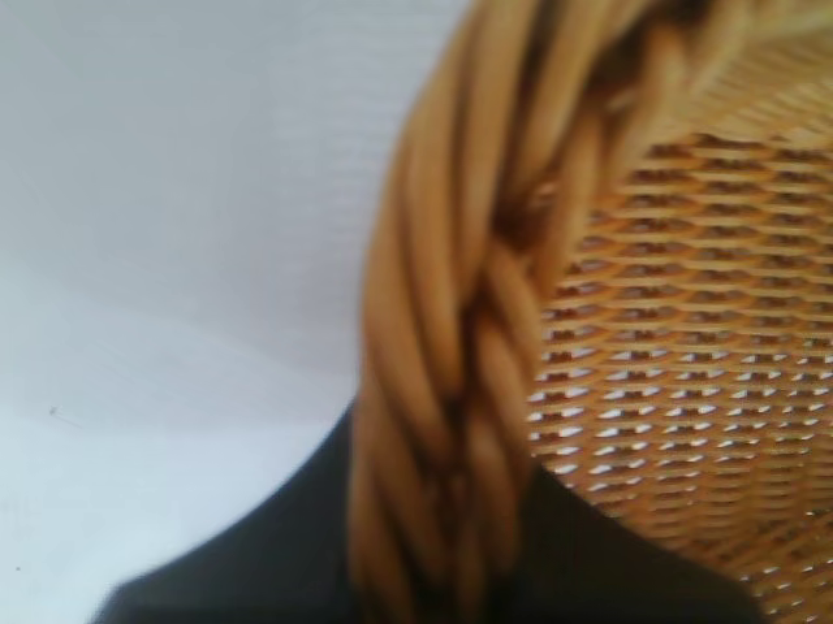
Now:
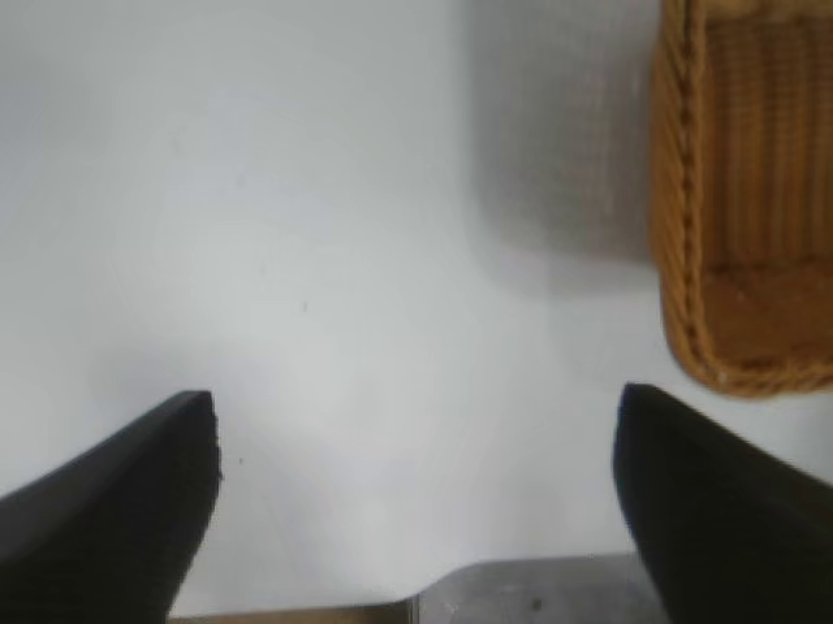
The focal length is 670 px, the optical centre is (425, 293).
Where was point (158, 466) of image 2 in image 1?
on the gripper
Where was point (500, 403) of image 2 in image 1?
out of view
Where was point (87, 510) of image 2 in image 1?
on the gripper
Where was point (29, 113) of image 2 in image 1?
out of view
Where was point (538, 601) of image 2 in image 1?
out of view
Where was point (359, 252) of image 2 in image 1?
out of view
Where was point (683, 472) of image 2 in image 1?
on the gripper
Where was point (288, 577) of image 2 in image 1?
out of view
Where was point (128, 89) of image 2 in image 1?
out of view
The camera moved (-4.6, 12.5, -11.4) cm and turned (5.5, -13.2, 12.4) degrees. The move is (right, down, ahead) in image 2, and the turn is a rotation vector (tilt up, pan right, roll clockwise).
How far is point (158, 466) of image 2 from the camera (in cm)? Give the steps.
In image 1: it moves with the camera, so can't triangulate
Depth ≈ 9.8 cm
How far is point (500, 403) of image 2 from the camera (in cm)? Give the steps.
In image 1: out of view, so can't triangulate
Depth ≈ 34.9 cm
